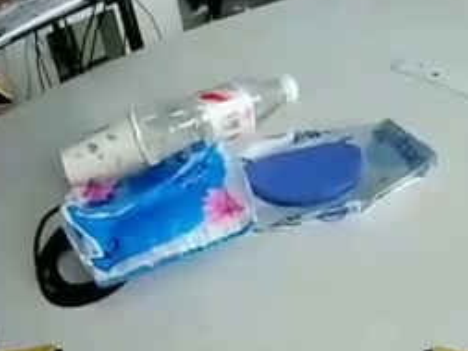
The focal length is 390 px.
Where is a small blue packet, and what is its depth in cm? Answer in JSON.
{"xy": [132, 224], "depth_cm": 28.5}
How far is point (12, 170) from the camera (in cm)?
45.5
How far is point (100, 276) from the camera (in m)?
0.260
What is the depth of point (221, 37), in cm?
71.5
